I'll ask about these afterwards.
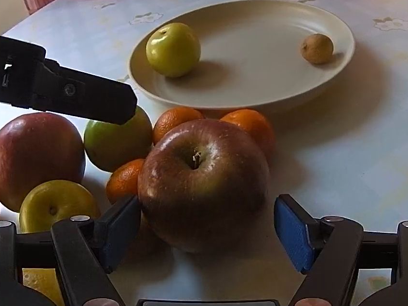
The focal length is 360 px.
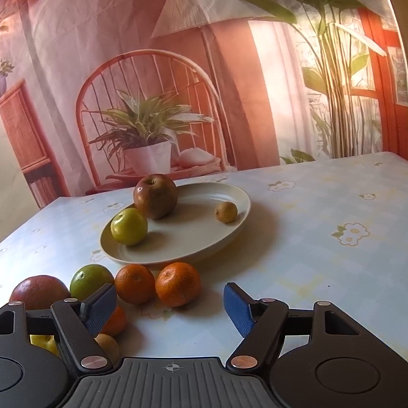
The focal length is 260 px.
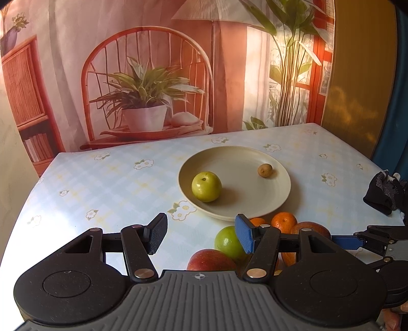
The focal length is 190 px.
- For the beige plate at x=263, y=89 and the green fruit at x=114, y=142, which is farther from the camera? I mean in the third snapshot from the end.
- the beige plate
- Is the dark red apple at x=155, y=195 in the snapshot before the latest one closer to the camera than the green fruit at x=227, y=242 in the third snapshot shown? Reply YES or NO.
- NO
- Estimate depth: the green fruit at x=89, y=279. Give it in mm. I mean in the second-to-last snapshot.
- around 223 millimetres
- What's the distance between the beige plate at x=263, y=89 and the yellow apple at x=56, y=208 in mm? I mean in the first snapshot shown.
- around 178 millimetres
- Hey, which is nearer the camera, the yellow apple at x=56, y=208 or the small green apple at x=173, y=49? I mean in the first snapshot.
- the yellow apple
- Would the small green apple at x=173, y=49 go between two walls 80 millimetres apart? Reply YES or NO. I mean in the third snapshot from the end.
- YES
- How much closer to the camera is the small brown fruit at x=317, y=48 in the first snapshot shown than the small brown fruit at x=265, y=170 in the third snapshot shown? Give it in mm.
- 53 millimetres
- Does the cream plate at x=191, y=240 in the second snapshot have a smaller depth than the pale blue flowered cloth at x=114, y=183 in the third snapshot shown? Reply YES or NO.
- YES
